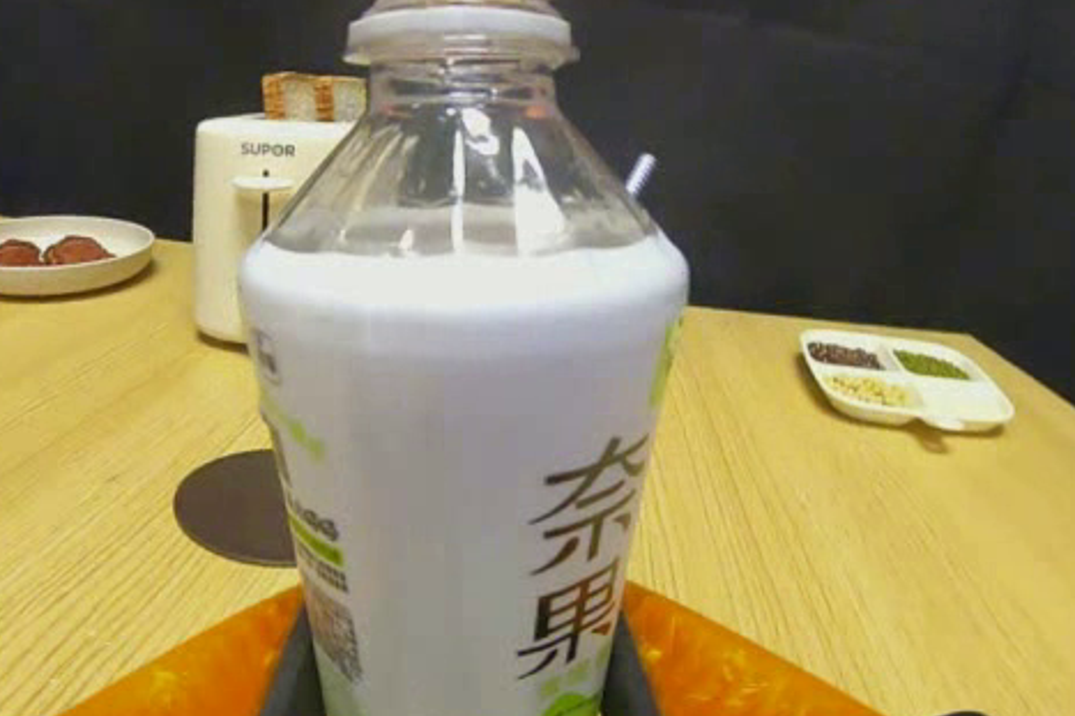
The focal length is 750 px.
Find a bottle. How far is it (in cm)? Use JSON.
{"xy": [463, 433], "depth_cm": 8.0}
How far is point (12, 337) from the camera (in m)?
0.41
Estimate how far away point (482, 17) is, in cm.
8.9
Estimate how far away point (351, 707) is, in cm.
10.3
